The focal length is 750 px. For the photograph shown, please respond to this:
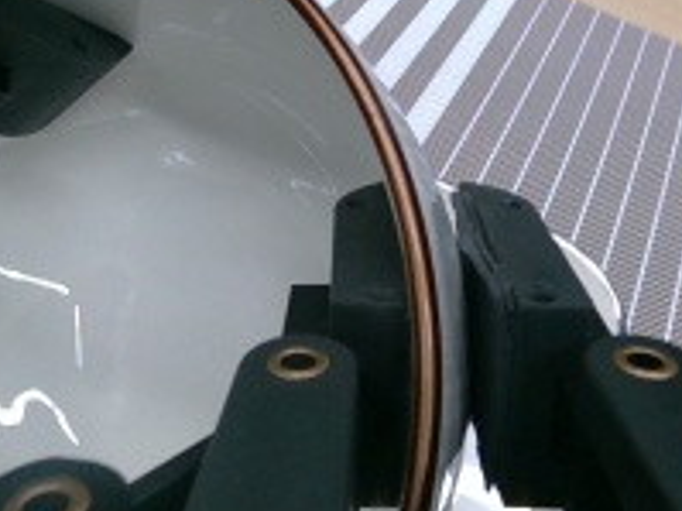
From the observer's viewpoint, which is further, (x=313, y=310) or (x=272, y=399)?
(x=313, y=310)

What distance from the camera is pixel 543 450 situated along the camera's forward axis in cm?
7.2

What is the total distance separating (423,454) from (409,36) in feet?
0.897

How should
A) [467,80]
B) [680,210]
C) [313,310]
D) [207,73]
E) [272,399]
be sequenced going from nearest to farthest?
[272,399] → [313,310] → [207,73] → [680,210] → [467,80]

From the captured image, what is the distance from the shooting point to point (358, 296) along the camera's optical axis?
0.231 feet

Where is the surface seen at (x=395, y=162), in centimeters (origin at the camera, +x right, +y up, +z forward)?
(0.5, 0.9, 7.3)

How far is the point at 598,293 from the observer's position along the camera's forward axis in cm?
22.3

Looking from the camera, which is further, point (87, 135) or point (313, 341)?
point (87, 135)

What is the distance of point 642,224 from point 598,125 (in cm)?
5.2

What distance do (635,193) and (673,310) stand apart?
0.170 feet

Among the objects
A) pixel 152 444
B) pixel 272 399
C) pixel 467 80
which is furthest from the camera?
pixel 467 80

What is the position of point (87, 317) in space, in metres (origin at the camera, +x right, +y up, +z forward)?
(-0.045, -0.011, 0.134)

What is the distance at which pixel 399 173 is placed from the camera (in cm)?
7.3

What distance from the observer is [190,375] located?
132mm

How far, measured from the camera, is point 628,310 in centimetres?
24.2

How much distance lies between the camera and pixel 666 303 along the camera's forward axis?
0.810 feet

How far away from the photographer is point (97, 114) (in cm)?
11.7

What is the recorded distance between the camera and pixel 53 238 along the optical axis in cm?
12.8

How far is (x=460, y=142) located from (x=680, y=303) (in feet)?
0.312

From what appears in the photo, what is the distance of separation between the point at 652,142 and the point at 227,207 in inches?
9.03

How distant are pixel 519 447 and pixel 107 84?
3.11 inches

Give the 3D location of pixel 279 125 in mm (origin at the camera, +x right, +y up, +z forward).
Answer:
(-9, 19, 108)

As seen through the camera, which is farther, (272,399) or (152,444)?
(152,444)
